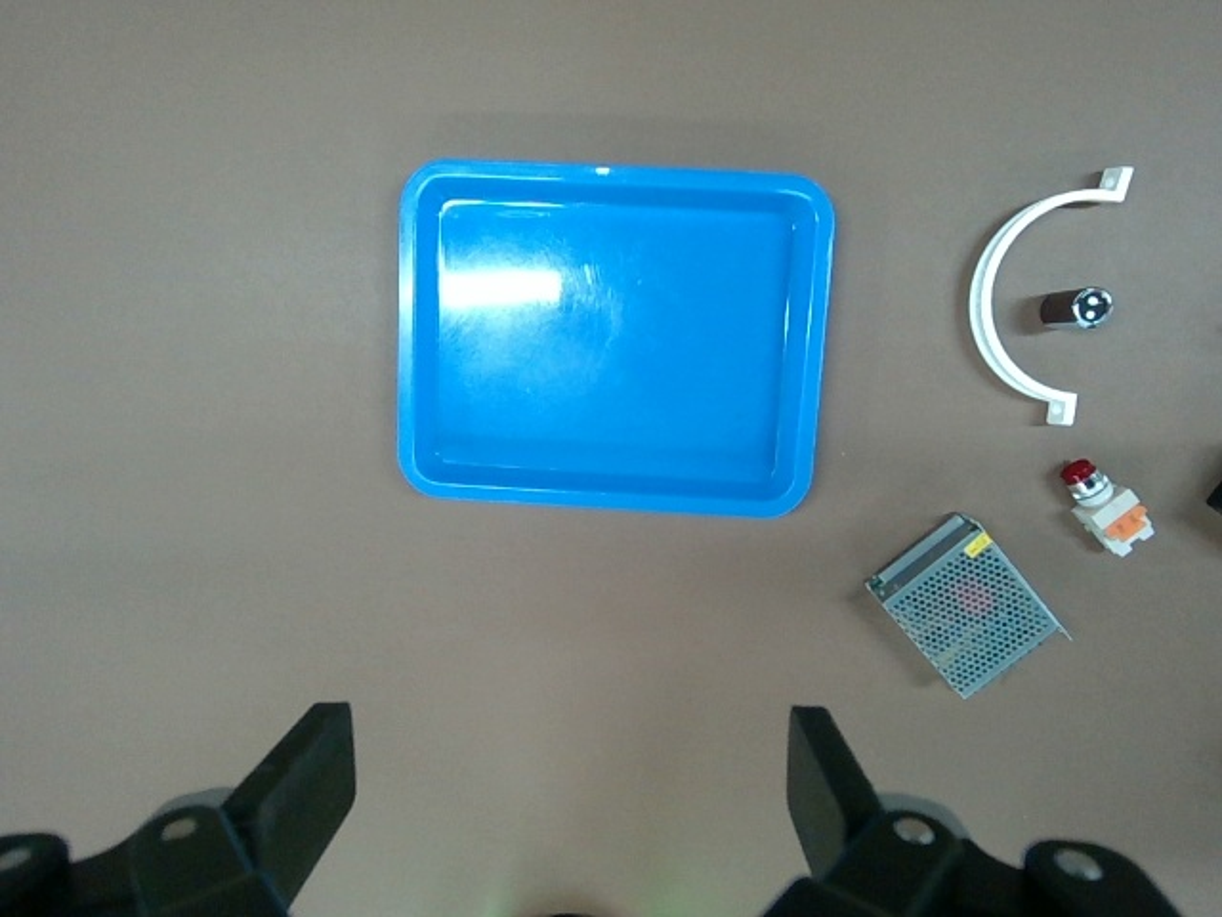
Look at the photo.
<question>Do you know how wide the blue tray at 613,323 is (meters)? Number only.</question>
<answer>0.33</answer>
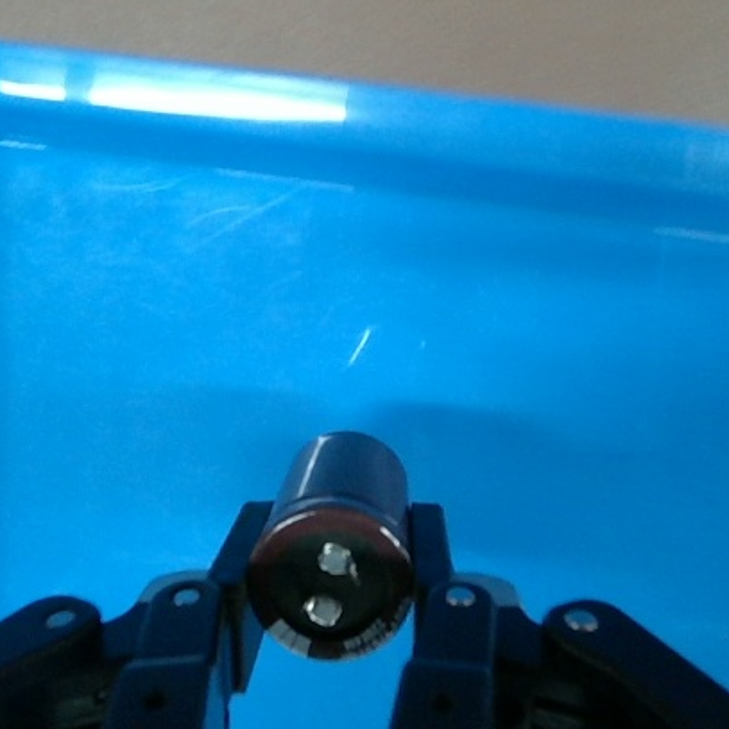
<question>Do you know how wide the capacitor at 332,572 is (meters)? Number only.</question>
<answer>0.03</answer>
